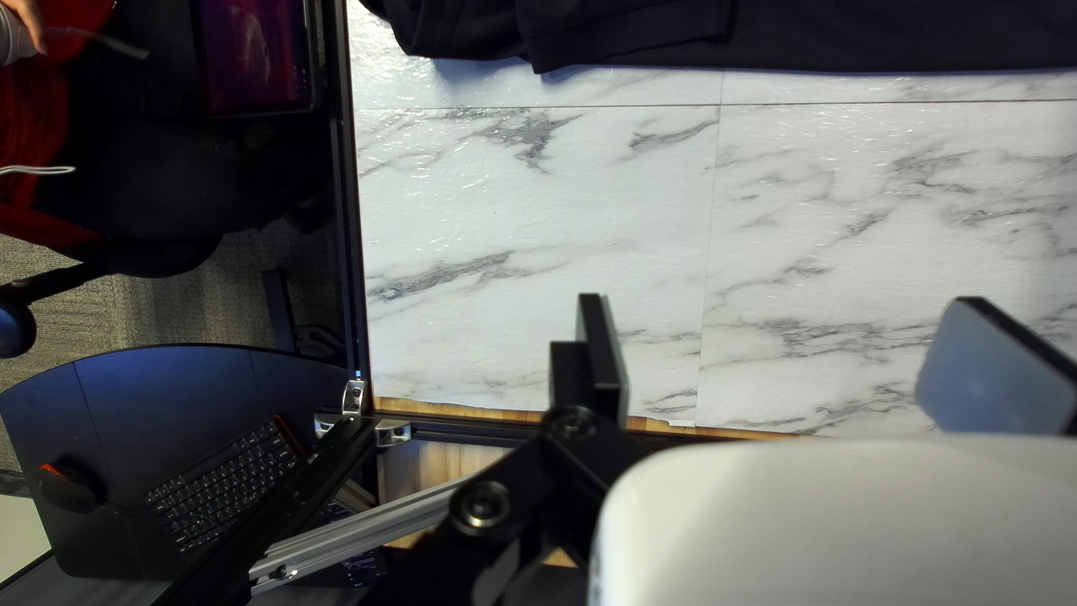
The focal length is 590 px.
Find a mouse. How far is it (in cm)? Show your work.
Location: (65, 487)
Opposite edges: (36, 472), (97, 505)
Span in the image = sqrt((97 - 36)^2 + (505 - 472)^2) = 69 px
Real span ≈ 10.2 cm
Distance from the camera = focal length * real span / span in the image = 590 * 10.2 / 69 = 87.2 cm
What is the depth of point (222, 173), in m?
0.93
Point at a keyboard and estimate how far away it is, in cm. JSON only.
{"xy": [199, 499], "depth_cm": 88.2}
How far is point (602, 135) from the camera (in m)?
0.48
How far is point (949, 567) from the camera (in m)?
0.06
